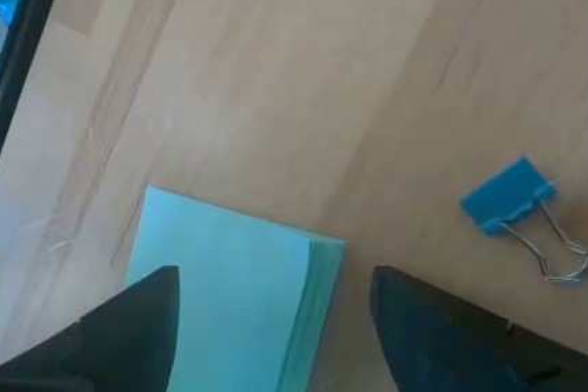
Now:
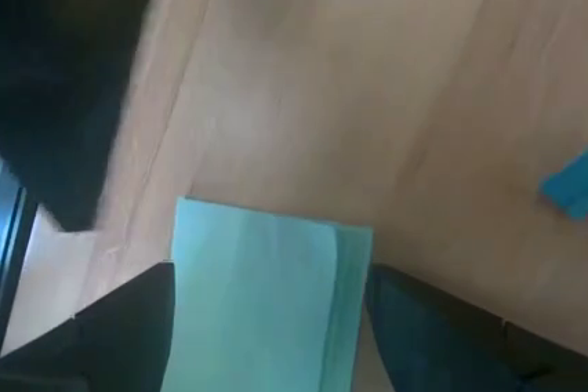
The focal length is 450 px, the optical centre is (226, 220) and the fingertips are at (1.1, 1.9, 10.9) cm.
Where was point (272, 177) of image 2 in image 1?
[225, 175]
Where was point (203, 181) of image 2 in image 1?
[159, 175]
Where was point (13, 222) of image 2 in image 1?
out of view
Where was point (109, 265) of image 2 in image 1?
[55, 260]
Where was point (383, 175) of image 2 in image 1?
[329, 183]
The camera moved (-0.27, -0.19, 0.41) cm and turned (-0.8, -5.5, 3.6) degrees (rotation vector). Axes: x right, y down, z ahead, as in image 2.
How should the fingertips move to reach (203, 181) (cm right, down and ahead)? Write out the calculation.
Match in image 1: (159, 175)
Lens distortion: small
With the camera's turn undone = (159, 175) rotated by (0.8, 5.5, -3.6) degrees = (200, 172)
Disparity in y = 172 - 181 = -9 px, too small to triangulate
Depth by eye ≈ 16.3 cm
Right of the camera = (x - centre x) * depth / focal length = (203 - 226) * 16.3 / 450 = -0.8 cm
Down from the camera = (y - centre y) * depth / focal length = (181 - 220) * 16.3 / 450 = -1.4 cm
Offset = (right, down, depth) - fingertips = (-0.8, -1.4, 16.3) - (1.1, 1.9, 10.9) = (-1.9, -3.3, 5.4) cm
Between the fingers? no
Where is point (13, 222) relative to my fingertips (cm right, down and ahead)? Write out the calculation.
Match in image 1: out of view, so can't triangulate
Depth by eye ≈ 27.7 cm
Right of the camera = (x - centre x) * depth / focal length = (13 - 226) * 27.7 / 450 = -13.1 cm
Down from the camera = (y - centre y) * depth / focal length = (222 - 220) * 27.7 / 450 = 0.1 cm
Offset = (right, down, depth) - fingertips = (-13.1, 0.1, 27.7) - (1.1, 1.9, 10.9) = (-14.2, -1.8, 16.8) cm
Between the fingers? no
